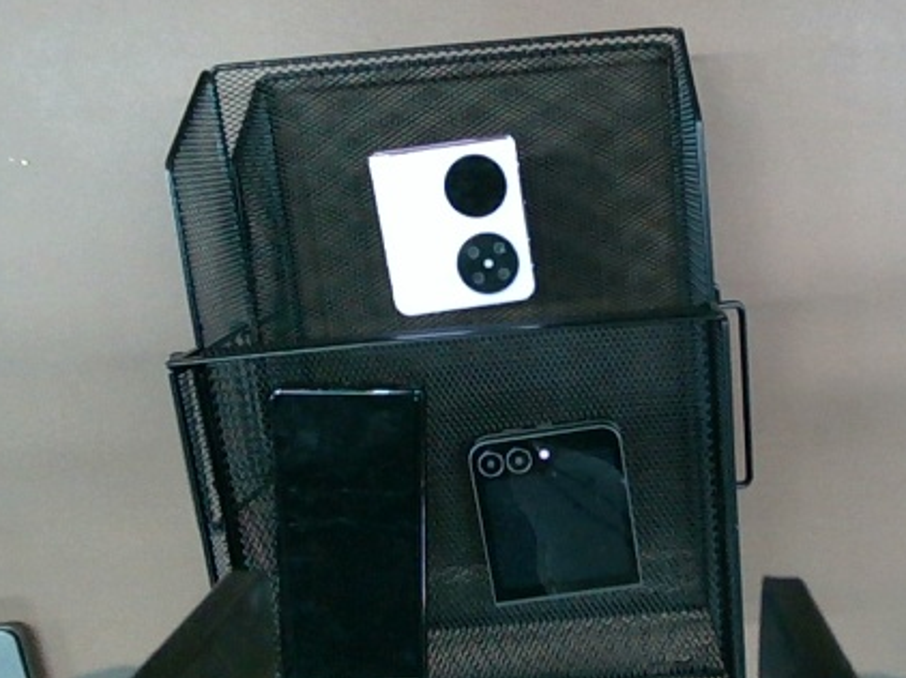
[request] Does the phone at <346, 443> appear on the left or right relative to the tool tip? Tell me briefly.
[reply] Confirmed: left.
